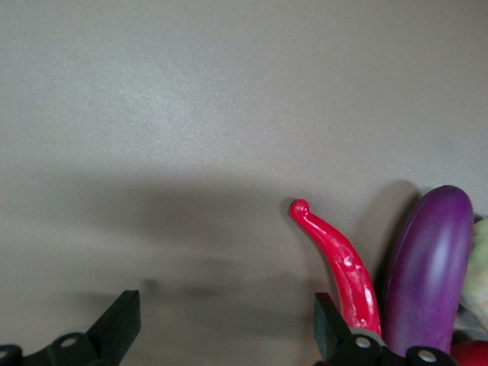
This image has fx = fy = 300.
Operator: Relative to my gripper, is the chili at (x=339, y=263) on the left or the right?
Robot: right
